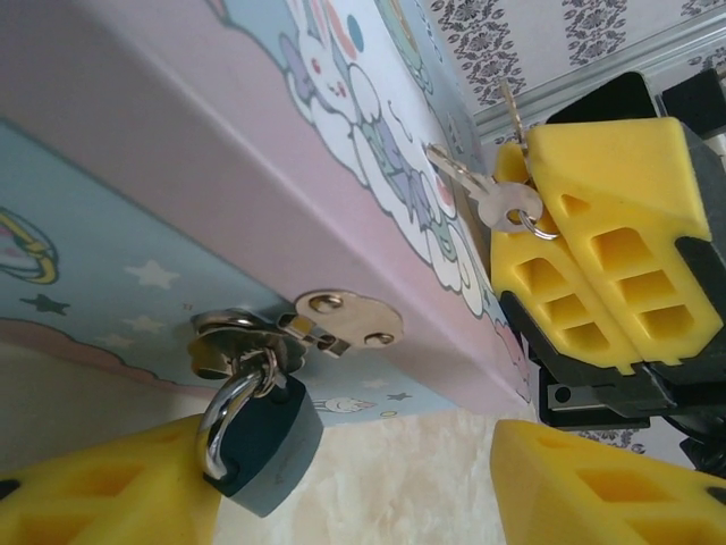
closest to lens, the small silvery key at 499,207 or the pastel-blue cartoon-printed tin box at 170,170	the pastel-blue cartoon-printed tin box
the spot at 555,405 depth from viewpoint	160 mm
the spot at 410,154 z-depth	83 mm
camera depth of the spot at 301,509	140 mm
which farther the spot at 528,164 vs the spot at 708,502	the spot at 528,164
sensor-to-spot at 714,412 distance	118 mm
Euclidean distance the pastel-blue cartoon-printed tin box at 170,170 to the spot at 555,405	157 mm
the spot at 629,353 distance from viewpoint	114 mm
